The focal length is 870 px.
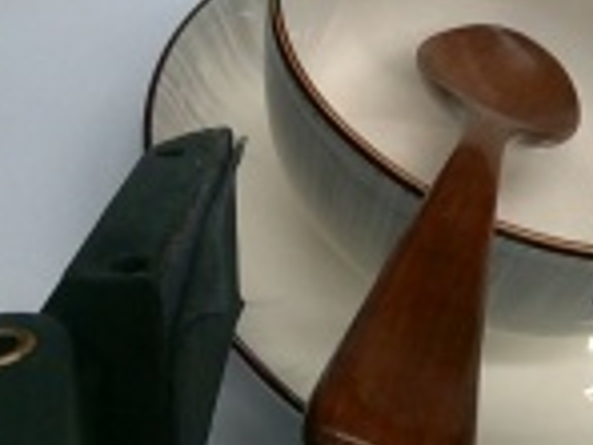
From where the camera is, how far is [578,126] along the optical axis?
224mm

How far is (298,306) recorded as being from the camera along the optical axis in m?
0.218

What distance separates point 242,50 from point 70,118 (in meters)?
0.071

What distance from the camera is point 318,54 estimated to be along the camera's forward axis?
0.748ft

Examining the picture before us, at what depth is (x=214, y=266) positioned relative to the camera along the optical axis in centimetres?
9.2

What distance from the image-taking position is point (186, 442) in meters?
0.084

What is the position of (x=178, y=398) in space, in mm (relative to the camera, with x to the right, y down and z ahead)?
(-11, 16, 80)

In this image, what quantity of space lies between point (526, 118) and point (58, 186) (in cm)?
14.2

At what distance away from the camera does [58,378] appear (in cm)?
6.7

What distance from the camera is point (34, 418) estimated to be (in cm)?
6.3

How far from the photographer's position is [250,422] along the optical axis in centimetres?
22.1

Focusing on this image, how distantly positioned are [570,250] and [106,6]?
0.214m

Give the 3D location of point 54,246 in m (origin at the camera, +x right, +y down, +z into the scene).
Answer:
(-0.069, 0.007, 0.255)

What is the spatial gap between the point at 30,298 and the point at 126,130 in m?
0.070

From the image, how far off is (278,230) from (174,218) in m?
0.147

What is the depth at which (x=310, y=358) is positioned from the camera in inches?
8.17

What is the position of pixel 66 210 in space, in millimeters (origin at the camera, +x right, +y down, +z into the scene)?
(-68, -4, 264)
